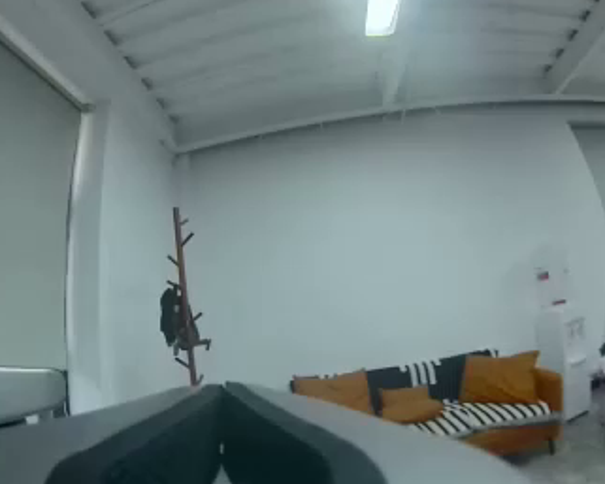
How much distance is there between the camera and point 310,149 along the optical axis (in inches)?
96.34

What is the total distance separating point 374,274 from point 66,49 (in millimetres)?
2477

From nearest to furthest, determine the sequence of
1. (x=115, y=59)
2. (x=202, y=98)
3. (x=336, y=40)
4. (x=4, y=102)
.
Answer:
1. (x=4, y=102)
2. (x=115, y=59)
3. (x=336, y=40)
4. (x=202, y=98)

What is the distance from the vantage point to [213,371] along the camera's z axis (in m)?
2.019

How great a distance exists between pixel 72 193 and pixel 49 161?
235 millimetres

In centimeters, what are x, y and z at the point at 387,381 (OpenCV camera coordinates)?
(62.7, 96.0, 193.3)

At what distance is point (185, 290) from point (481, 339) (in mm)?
2140

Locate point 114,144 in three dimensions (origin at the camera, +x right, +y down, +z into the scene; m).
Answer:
(-1.127, -0.628, 1.447)

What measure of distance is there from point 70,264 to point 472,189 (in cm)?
292.8

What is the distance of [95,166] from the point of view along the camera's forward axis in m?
1.328

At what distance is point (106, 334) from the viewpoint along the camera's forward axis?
115.8 centimetres

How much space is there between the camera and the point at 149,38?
4.704 feet

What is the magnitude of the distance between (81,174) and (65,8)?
949 mm

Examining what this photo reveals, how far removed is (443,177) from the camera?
2355mm

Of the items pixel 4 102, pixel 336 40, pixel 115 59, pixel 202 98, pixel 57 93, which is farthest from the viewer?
pixel 202 98

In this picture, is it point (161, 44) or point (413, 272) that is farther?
point (413, 272)

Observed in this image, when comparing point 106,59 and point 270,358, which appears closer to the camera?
point 106,59

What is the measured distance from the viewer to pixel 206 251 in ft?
7.368

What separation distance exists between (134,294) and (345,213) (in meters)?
1.649

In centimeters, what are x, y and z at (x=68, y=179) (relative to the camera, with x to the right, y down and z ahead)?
(-131.5, -37.9, 125.9)

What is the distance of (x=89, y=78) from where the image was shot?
4.174 feet

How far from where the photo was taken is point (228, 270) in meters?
2.205

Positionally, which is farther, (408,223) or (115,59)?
(408,223)
